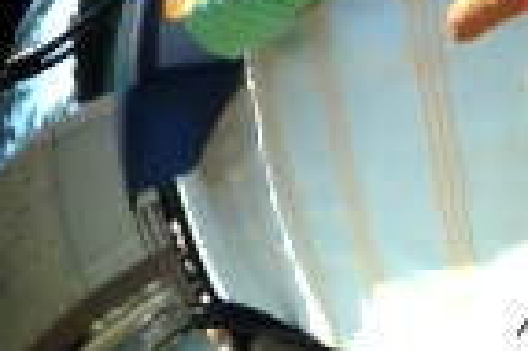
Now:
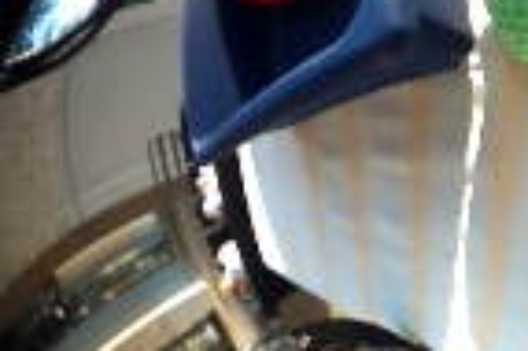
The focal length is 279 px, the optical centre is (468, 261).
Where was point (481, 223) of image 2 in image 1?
[281, 195]
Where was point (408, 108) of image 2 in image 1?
[231, 126]
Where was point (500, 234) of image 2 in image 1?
[292, 199]
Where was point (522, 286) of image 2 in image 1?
[322, 244]
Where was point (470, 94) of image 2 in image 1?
[250, 96]
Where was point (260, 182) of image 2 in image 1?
[196, 223]
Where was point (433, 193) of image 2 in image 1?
[256, 184]
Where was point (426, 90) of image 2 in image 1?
[235, 107]
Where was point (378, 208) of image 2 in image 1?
[241, 213]
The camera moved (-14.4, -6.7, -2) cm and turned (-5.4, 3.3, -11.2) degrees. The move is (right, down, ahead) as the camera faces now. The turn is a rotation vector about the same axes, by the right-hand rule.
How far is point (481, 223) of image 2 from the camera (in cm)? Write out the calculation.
Match in image 1: (281, 195)
Lens distortion: too large to triangulate
Estimated depth ~ 18.5 cm
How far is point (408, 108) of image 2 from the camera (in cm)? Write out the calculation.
Match in image 1: (231, 126)
Lens distortion: too large to triangulate
Estimated depth ~ 17.2 cm
